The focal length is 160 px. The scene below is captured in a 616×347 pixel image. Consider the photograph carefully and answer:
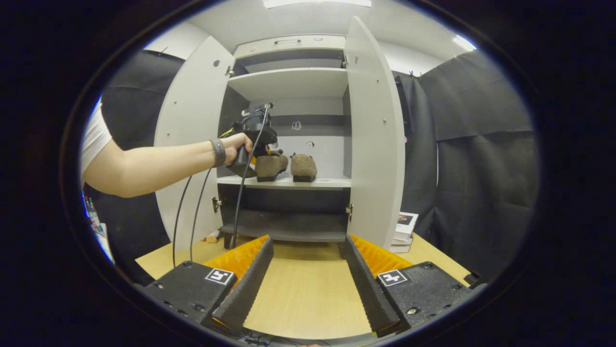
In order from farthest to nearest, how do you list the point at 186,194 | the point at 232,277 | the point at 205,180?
the point at 205,180 > the point at 186,194 > the point at 232,277

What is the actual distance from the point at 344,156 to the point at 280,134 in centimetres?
33.1

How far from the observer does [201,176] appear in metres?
0.380

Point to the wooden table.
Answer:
(303, 299)

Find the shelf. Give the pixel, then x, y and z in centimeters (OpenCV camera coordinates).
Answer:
(329, 181), at (6.1, 1.5, 43.7)

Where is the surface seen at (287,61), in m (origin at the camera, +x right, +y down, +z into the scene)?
(-0.101, -0.613, 0.520)

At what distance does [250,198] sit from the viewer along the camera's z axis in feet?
2.305

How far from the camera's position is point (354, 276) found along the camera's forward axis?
0.097 m

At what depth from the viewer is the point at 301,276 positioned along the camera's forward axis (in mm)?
363

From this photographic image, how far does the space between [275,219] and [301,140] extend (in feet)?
1.378

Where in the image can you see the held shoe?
(270,164)

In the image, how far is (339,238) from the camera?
0.415 m

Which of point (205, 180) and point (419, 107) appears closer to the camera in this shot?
point (205, 180)

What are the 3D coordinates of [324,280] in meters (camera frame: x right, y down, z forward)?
(0.045, 0.331, 0.344)

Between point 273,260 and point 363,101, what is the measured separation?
0.591 meters

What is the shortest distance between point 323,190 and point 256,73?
616 millimetres

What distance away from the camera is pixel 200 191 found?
373 mm

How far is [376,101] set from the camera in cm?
24.3

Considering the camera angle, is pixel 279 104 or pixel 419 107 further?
pixel 419 107

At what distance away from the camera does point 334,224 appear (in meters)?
0.523
